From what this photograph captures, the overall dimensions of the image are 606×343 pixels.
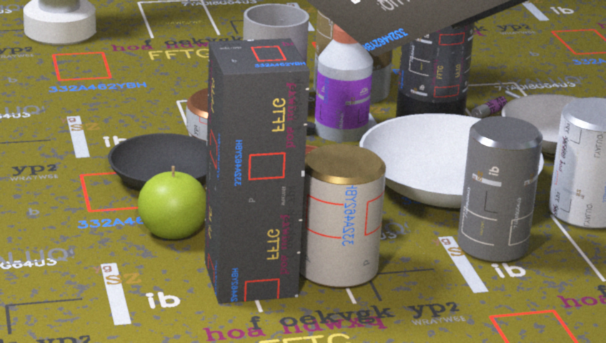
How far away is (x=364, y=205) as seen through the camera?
1.251m

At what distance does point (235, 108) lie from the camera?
117.6cm

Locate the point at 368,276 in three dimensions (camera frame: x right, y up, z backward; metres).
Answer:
(0.058, -0.093, -1.291)

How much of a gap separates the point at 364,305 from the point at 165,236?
20.0 cm

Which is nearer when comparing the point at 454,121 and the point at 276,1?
the point at 454,121

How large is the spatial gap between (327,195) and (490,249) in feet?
0.591

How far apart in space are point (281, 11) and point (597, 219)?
1.433 feet

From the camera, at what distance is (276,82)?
3.850 feet

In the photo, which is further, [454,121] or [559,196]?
[454,121]

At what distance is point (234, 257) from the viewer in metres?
1.239

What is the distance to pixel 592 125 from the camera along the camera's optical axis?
136.1cm

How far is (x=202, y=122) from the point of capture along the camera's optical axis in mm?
1526

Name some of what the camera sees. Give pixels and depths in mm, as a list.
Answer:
- box (255, 168): 1205 mm

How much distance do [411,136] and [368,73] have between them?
0.080 meters

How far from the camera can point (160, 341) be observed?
120.0 cm

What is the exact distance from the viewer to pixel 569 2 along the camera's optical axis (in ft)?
6.506

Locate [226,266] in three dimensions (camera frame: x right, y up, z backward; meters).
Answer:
(-0.065, -0.080, -1.241)
